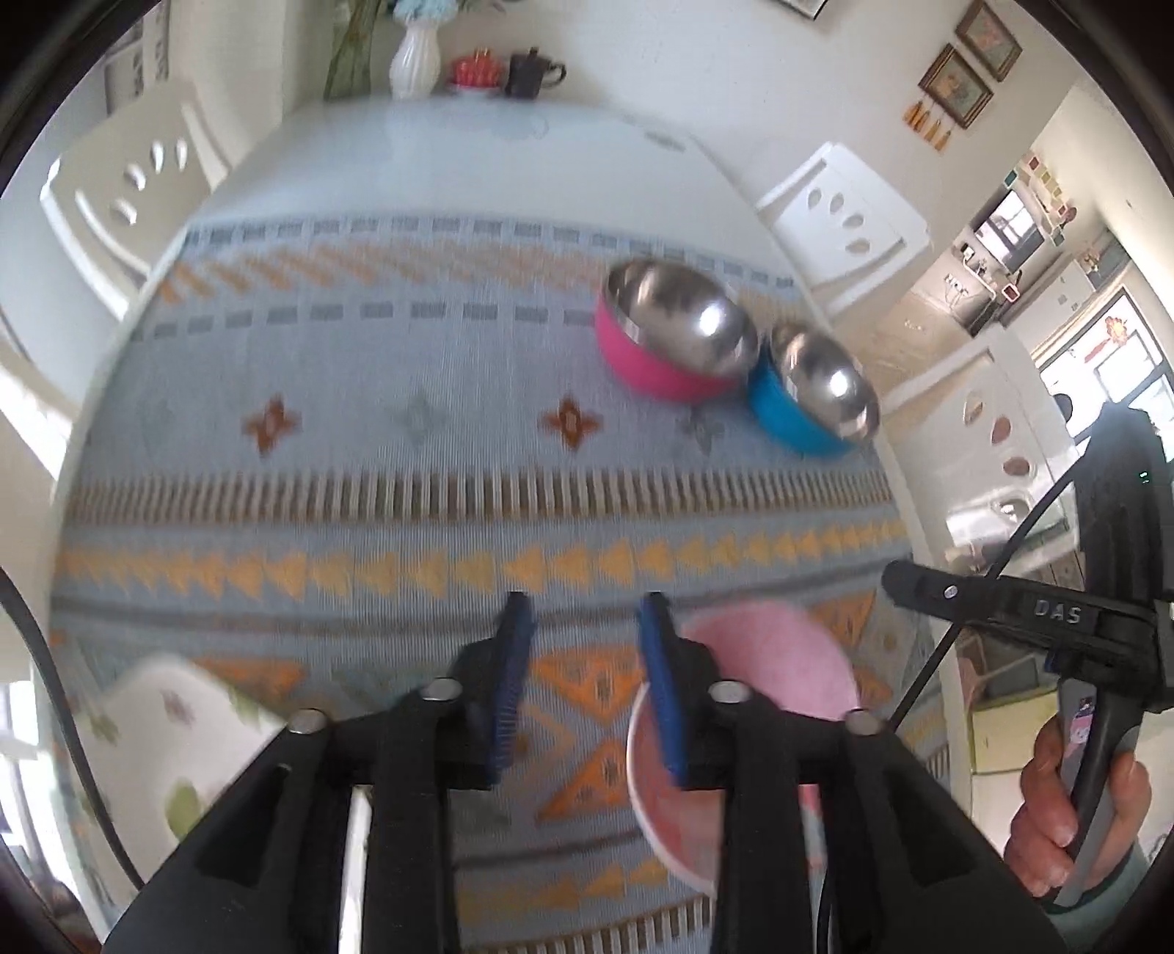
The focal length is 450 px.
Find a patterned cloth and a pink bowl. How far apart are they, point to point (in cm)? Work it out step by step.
Patterned cloth: pixel (352, 432), depth: about 24.9 cm
Pink bowl: pixel (650, 376), depth: about 28.0 cm
Gap in the image plane: about 18.8 cm
Depth gap = 28.0 - 24.9 = 3.1 cm
Straight-line distance = sqrt(gap in the image plane^2 + depth gap^2) = sqrt(18.8^2 + 3.1^2) = 19.1 cm
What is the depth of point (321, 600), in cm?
20.4
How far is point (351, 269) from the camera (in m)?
0.305
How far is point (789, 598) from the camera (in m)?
0.283
